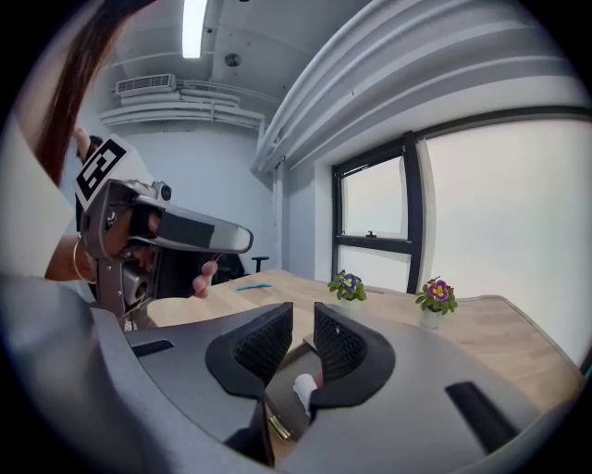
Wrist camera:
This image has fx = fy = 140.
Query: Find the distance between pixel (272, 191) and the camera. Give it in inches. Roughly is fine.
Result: 88 inches
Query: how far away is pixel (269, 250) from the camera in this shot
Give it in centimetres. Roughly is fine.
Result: 224 centimetres
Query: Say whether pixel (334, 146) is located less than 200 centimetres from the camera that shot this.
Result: Yes
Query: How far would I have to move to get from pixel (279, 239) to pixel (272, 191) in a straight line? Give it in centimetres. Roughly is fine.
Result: 86 centimetres
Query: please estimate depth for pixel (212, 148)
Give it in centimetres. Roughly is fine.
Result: 173 centimetres
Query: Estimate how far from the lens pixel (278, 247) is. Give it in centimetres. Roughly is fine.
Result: 195 centimetres
